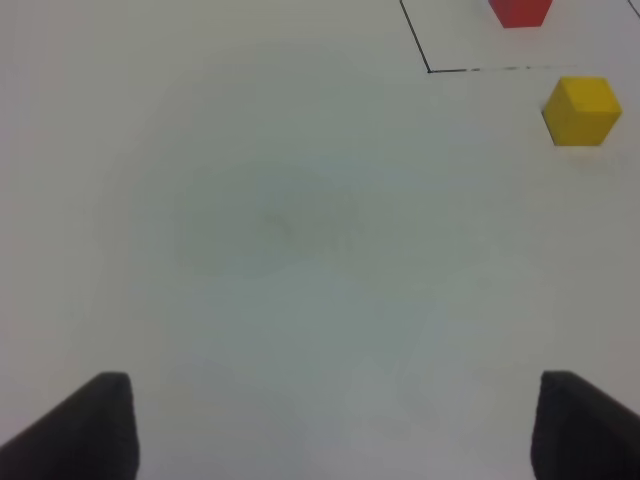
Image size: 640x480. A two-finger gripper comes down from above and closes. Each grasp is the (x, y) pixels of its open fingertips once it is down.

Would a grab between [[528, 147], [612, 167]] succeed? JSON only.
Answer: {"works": false, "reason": "misses"}

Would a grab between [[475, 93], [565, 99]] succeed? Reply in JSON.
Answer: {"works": false, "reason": "finger_hits_object"}

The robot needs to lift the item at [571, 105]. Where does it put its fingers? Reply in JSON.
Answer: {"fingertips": [[528, 123], [622, 122]]}

